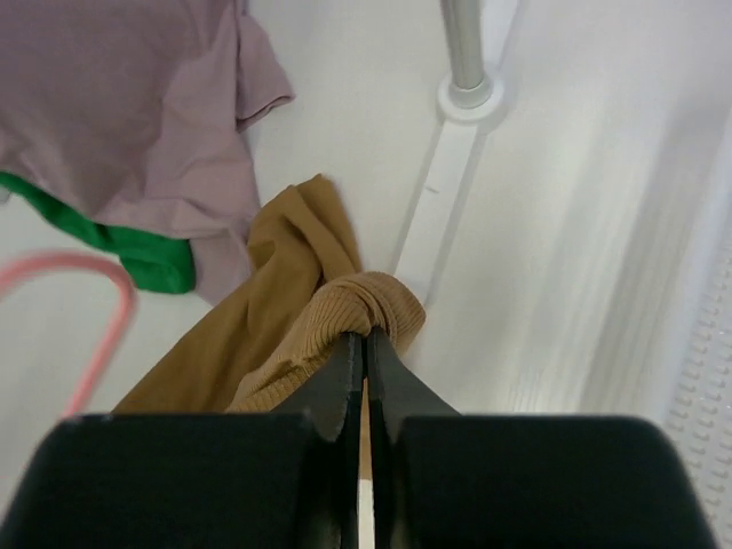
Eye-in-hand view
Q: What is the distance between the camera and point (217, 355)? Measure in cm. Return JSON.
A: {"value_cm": 36.7}
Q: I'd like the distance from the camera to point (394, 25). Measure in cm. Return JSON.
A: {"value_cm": 42.4}
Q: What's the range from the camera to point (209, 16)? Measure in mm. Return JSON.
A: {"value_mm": 429}
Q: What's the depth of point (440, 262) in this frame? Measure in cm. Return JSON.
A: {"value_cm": 36.4}
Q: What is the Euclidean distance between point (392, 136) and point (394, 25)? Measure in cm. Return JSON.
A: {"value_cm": 11.5}
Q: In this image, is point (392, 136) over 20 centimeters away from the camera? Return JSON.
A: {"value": true}
